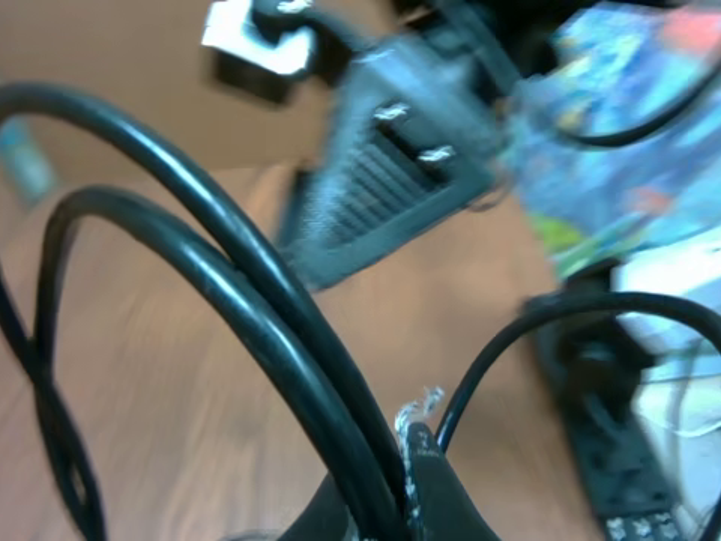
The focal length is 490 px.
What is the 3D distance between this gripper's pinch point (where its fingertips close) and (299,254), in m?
0.09

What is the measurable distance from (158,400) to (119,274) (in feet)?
0.81

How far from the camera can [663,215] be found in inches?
38.89

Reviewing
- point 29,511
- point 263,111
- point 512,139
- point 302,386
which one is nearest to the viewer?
point 302,386

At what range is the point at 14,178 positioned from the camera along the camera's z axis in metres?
0.85

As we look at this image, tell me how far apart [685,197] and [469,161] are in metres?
1.02

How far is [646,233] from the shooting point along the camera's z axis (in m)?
1.02

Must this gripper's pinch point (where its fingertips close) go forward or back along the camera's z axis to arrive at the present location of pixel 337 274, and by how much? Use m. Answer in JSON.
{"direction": "forward", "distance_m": 0.074}

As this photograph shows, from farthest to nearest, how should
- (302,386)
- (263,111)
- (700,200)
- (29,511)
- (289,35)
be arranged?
(700,200), (263,111), (29,511), (289,35), (302,386)

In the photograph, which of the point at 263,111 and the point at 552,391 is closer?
the point at 552,391

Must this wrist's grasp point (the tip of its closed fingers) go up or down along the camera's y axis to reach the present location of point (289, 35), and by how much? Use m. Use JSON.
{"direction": "up", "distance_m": 0.136}

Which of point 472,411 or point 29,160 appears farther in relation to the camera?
point 29,160

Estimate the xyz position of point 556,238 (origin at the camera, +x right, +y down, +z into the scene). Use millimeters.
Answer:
(431, -71, 1038)

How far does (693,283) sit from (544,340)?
0.744 ft

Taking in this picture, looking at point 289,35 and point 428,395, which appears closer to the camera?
point 289,35

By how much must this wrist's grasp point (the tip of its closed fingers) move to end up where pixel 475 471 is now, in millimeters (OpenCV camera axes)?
(98, 149, 342)

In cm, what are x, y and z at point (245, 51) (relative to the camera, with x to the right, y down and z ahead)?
(-4.9, -9.5, 21.5)

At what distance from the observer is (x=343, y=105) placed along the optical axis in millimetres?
171

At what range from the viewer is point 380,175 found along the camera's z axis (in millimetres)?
173

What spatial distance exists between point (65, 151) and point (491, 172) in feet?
2.97

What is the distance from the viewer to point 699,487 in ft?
1.28

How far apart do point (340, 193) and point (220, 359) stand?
1.472 ft

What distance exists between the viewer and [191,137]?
855 mm

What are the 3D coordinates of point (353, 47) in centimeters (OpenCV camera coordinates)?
(-0.3, -10.0, 21.9)

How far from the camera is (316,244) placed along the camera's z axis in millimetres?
166

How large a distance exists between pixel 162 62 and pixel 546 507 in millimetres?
786

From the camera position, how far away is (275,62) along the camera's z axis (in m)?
0.22
